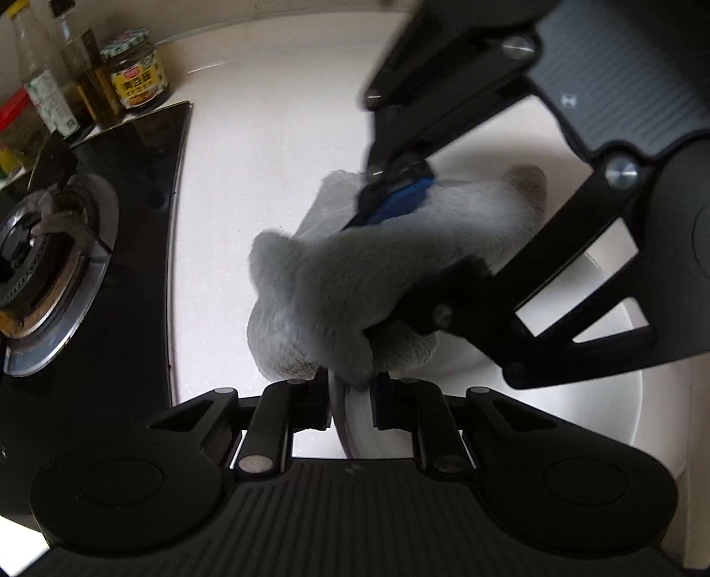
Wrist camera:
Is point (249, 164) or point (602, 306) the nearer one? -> point (602, 306)
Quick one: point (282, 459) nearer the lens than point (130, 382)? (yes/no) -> yes
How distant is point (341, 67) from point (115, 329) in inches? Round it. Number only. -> 14
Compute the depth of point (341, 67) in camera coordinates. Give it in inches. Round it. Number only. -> 13
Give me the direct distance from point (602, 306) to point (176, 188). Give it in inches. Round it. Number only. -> 11
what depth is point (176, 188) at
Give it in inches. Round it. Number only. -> 9
